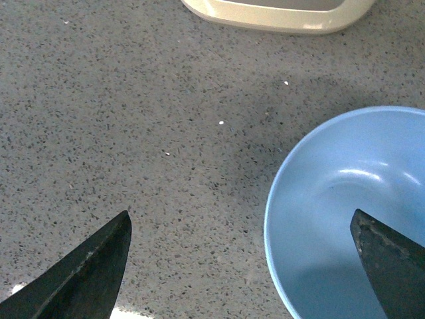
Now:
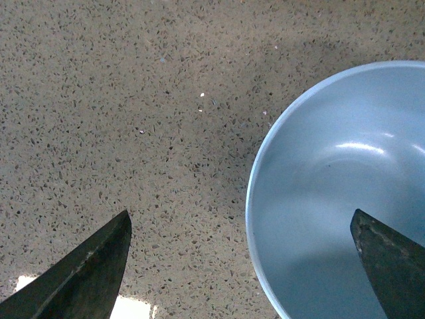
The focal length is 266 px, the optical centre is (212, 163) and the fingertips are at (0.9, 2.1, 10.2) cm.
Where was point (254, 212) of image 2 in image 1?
[271, 224]
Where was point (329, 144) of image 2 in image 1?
[332, 169]
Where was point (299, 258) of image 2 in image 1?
[306, 267]
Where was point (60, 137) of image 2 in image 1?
[94, 157]
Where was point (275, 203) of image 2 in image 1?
[286, 219]
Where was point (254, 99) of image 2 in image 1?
[266, 127]
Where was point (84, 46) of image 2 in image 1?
[117, 77]
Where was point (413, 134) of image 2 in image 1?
[403, 163]
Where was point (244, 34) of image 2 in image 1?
[258, 71]
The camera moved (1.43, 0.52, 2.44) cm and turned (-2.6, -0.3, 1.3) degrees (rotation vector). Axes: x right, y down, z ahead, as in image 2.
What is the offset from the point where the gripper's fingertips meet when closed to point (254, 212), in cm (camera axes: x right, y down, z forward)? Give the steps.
Match in image 1: (271, 224)
Lens distortion: small
Without the rotation = (271, 224) rotated by (2.6, 0.3, -1.3) degrees = (273, 210)
Shift in x = 273 - 254 = 19 px
Pixels from centre = 273 - 212 = 61 px
Depth = (focal length * move right - pixels from centre * move ahead) / shift = (266 * 1.43 - 61 * 2.44) / 19 = (380.38 - 148.84) / 19 = 231.54 / 19 = 12.2 cm
Right of the camera = (x - centre x) * depth / focal length = (254 - 212) * 12.2 / 266 = 1.9 cm
Down from the camera = (y - centre y) * depth / focal length = (212 - 163) * 12.2 / 266 = 2.2 cm
Offset = (right, down, depth) - fingertips = (1.9, 2.2, 12.2) - (0.9, 2.1, 10.2) = (1.0, 0.1, 2.0) cm
Is that point where the fingertips would close? no
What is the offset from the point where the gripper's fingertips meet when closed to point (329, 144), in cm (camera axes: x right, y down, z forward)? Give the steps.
Match in image 1: (332, 169)
Lens distortion: small
Without the rotation = (332, 169) rotated by (2.6, 0.3, -1.3) degrees = (334, 154)
Shift in y = 154 - 144 = 10 px
Pixels from centre = 154 - 163 = -9 px
Depth = (focal length * move down - pixels from centre * move ahead) / shift = (266 * 0.52 - (-9) * 2.44) / 10 = (138.32 - (-21.96)) / 10 = 160.28 / 10 = 16.0 cm
Right of the camera = (x - centre x) * depth / focal length = (329 - 212) * 16.0 / 266 = 7.0 cm
Down from the camera = (y - centre y) * depth / focal length = (144 - 163) * 16.0 / 266 = -1.1 cm
Offset = (right, down, depth) - fingertips = (7.0, -1.1, 16.0) - (0.9, 2.1, 10.2) = (6.1, -3.2, 5.8) cm
Is that point where the fingertips would close? no
